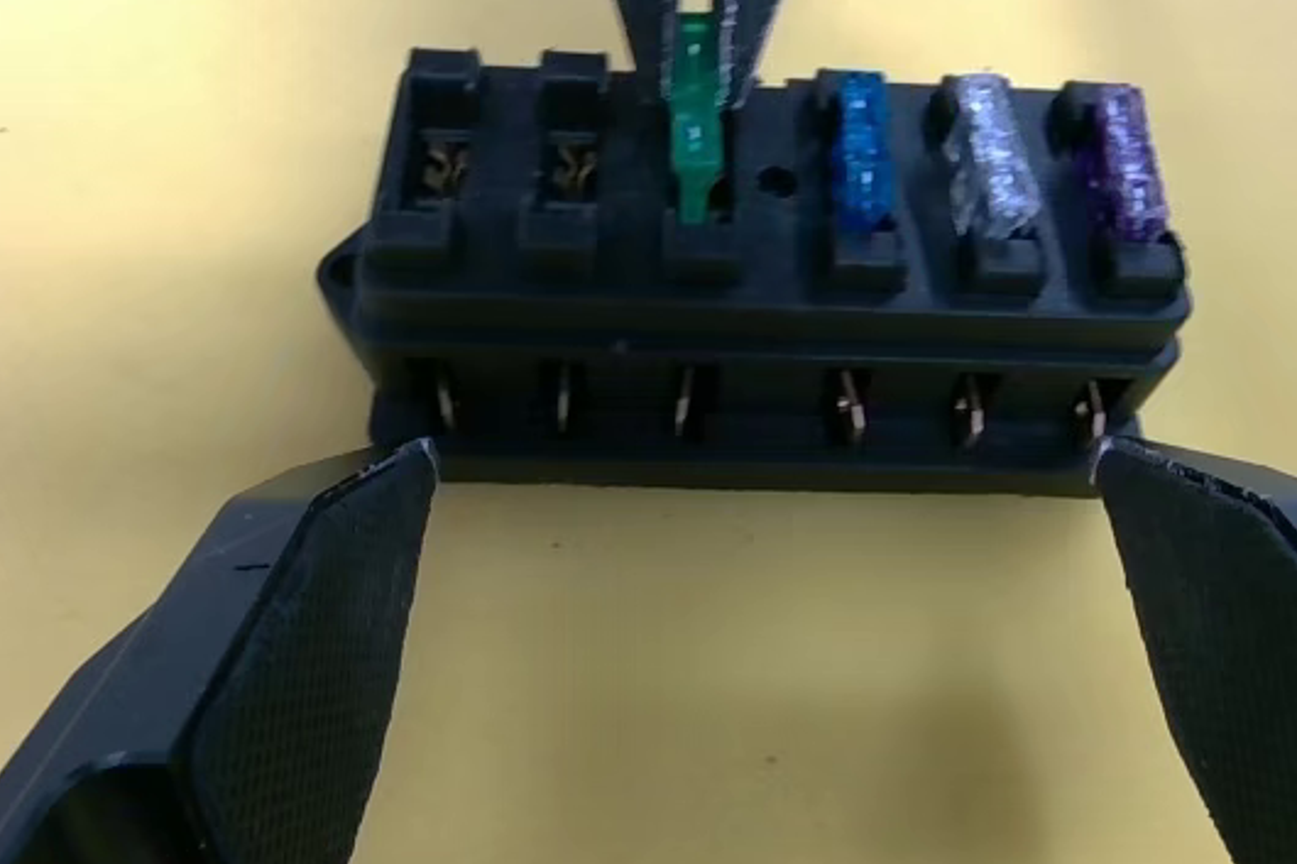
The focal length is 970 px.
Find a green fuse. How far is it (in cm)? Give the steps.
Pixel: (693, 77)
Endpoints: (691, 15), (700, 220)
Apparent size = √((700 - 691)² + (220 - 15)²) = 205 px
Real size ≈ 2.3 cm
Distance from the camera = focal length × real size / apparent size = 970 × 2.3 / 205 = 10.9 cm
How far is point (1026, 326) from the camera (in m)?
0.10
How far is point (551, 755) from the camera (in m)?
0.10
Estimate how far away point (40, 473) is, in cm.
11.9
